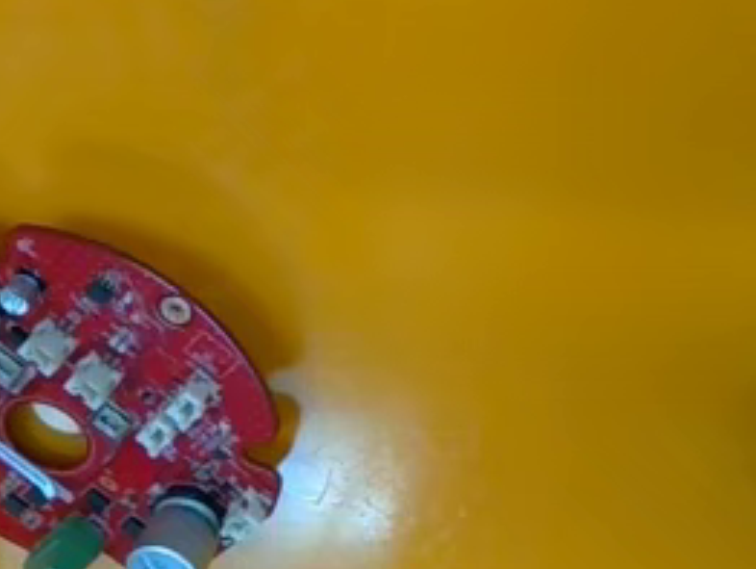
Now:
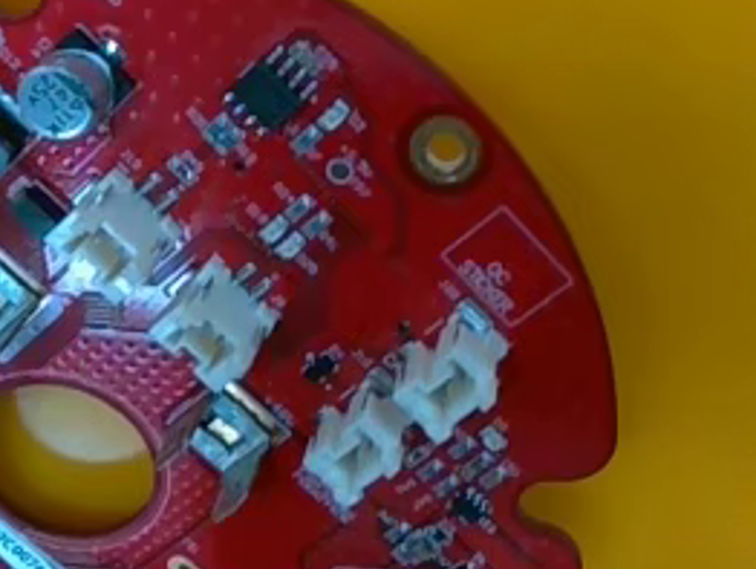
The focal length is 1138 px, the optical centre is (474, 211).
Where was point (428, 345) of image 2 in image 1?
[184, 386]
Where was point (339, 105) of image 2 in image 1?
[129, 293]
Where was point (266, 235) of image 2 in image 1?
[111, 343]
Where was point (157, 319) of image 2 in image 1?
[71, 378]
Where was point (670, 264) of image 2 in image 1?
[319, 338]
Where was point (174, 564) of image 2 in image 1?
[102, 480]
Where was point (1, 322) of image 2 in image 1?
[11, 377]
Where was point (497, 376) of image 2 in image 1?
[218, 399]
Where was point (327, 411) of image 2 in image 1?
[150, 414]
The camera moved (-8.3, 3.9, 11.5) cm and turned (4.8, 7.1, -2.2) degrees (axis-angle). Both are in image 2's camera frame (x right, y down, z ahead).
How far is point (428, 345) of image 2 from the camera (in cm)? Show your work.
In image 1: (184, 386)
Lens distortion: small
With the camera's turn undone = (184, 386) rotated by (-4.8, -7.1, 2.2) degrees = (13, 480)
Disparity in x = 13 - 428 = -415 px
Pixels from centre = 13 - 474 = -461 px
Depth = (focal length * move right - pixels from centre * move ahead) / disparity = (1138 * (-8.3) - (-461) * 11.5) / (-415) = (-9445.4 - (-5301.5)) / (-415) = -4143.9 / (-415) = 10.0 cm
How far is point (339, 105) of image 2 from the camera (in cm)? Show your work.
In image 1: (129, 293)
Lens distortion: small
With the camera's turn undone = (129, 293) rotated by (-4.8, -7.1, 2.2) degrees = (-41, 379)
Disparity in x = -41 - 339 = -380 px
Pixels from centre = -41 - 474 = -515 px
Depth = (focal length * move right - pixels from centre * move ahead) / disparity = (1138 * (-8.3) - (-515) * 11.5) / (-380) = (-9445.4 - (-5922.5)) / (-380) = -3522.9 / (-380) = 9.3 cm
